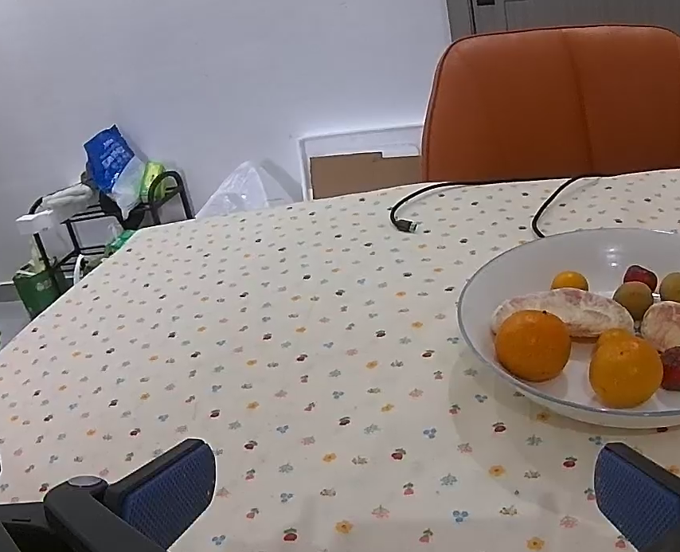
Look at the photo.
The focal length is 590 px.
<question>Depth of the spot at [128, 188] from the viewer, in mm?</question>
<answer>around 1924 millimetres</answer>
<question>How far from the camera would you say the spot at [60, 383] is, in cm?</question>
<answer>around 43.5 centimetres</answer>
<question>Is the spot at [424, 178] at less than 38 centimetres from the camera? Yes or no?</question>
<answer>no</answer>
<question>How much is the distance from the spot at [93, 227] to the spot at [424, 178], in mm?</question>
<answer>around 1879 millimetres</answer>
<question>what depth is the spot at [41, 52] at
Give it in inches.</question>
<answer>around 77.3 inches</answer>
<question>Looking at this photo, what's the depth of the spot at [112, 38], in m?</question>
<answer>around 1.883 metres</answer>
